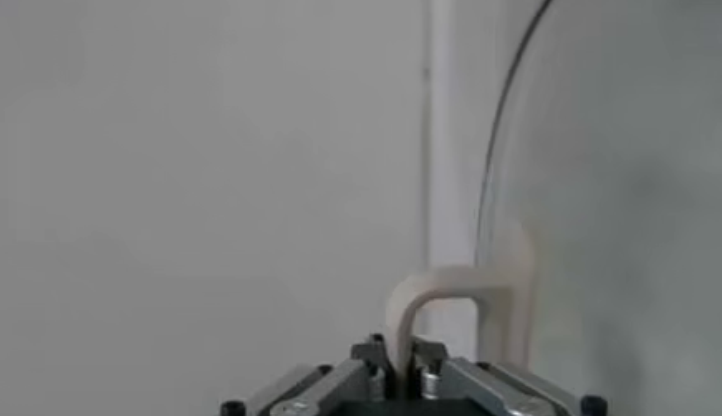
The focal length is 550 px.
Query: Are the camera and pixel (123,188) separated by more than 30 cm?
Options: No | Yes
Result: Yes
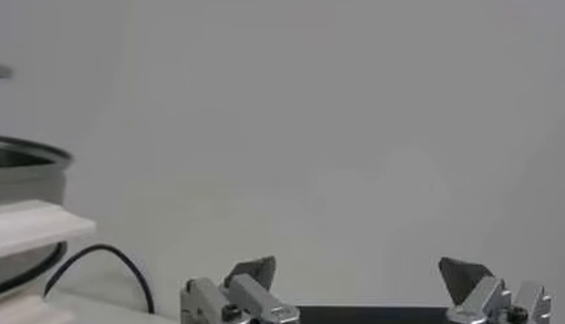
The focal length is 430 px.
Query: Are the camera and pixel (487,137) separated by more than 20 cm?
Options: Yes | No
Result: Yes
